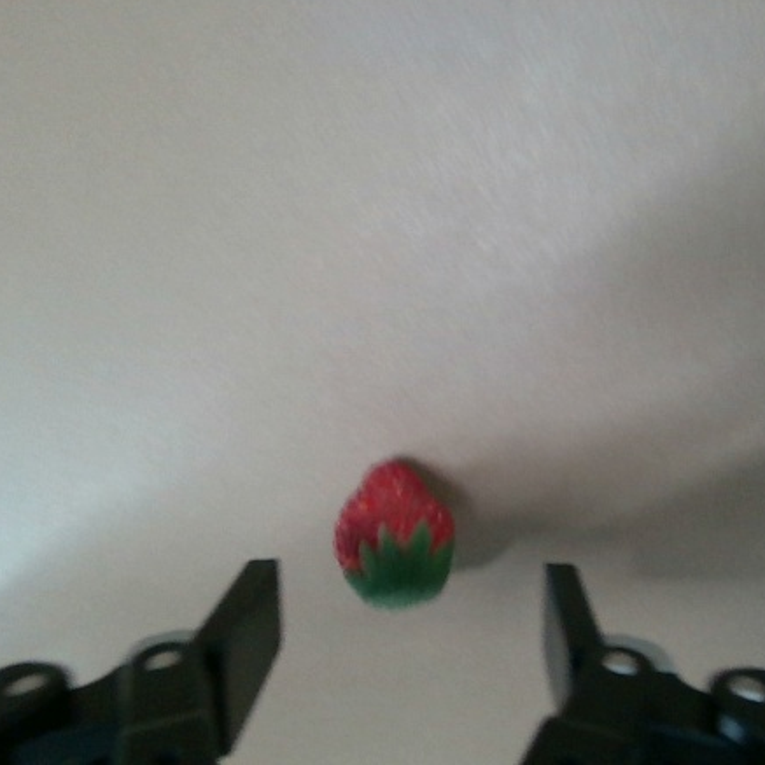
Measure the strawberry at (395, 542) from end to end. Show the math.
True size ≈ 3.6 cm
Edge pixels: (355, 493), (437, 593)
Apparent size = sqrt((437 - 355)^2 + (593 - 493)^2) = 129 px
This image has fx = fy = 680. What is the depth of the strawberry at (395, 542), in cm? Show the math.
Distance from the camera = focal length * true size / apparent size = 680 * 3.6 / 129 = 19.0 cm
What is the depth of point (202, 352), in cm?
21.4
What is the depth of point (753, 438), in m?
0.160
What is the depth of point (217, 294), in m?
0.207
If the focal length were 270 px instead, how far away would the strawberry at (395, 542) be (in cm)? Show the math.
Distance from the camera = focal length * true size / apparent size = 270 * 3.6 / 129 = 7.5 cm
